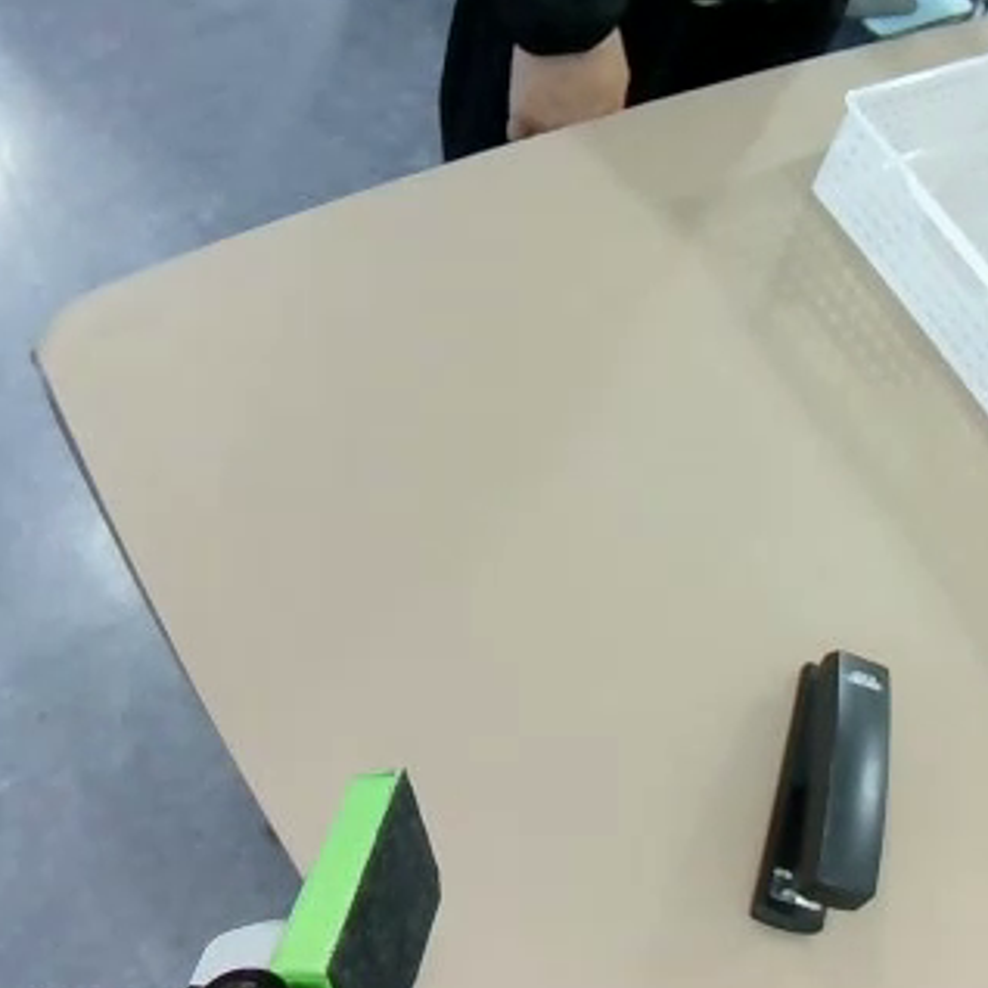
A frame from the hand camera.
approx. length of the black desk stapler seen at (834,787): 12.1 centimeters
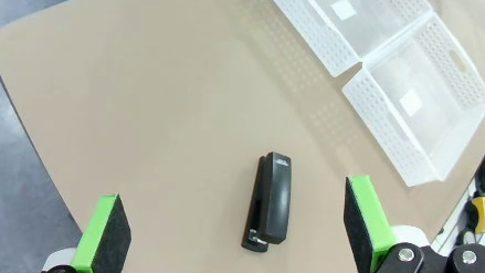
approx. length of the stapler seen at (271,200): 12.1 centimeters
